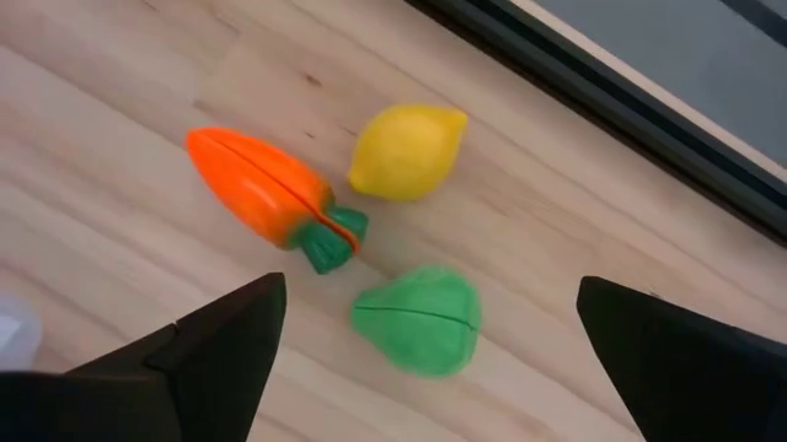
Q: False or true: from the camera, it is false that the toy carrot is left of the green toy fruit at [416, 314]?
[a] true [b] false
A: [b] false
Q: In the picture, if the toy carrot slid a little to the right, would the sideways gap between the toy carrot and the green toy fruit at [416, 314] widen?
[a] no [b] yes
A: [a] no
